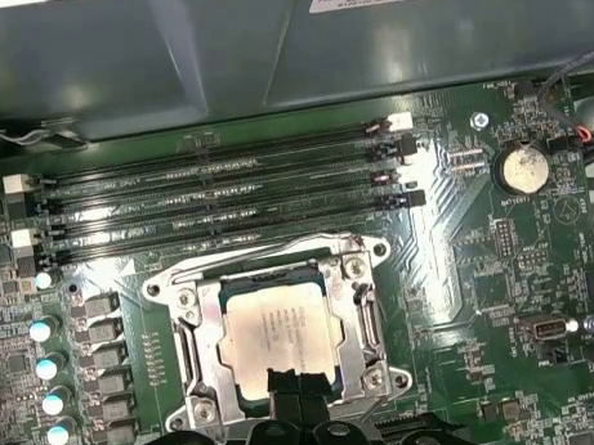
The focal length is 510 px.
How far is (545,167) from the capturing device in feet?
0.720

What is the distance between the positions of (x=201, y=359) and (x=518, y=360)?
13.6 cm

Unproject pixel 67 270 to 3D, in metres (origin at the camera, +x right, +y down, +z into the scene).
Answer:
(-0.094, 0.020, 0.203)

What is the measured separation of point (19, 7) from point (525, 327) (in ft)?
0.722

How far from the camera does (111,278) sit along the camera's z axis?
0.205 m

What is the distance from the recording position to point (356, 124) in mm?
213

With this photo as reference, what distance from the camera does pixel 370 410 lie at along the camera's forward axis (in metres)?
0.218

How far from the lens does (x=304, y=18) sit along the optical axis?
111 mm

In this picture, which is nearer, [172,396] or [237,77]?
[237,77]

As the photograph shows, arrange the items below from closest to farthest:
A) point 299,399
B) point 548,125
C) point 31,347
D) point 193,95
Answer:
point 299,399
point 193,95
point 31,347
point 548,125

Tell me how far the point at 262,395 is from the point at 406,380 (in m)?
0.062

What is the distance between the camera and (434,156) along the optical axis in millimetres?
220

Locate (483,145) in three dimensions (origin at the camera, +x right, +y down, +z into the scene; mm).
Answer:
(80, -33, 223)

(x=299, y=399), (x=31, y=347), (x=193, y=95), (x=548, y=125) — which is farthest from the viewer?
(x=548, y=125)

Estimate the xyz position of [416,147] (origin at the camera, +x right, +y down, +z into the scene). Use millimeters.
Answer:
(51, -32, 219)

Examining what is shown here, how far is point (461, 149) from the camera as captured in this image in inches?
8.72

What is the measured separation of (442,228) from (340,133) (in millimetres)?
60

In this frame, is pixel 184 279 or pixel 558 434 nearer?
pixel 184 279

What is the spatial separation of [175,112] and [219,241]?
0.056m

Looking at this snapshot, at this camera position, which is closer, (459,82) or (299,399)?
(299,399)

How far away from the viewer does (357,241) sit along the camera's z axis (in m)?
0.213

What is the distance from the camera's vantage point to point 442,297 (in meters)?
0.222

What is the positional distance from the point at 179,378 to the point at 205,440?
0.345 ft
